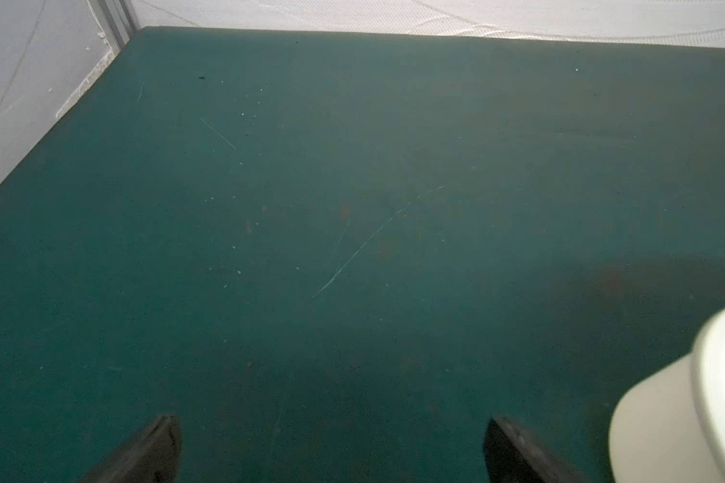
fingertip distance (the storage box at pixel <702, 448>): 101 mm.
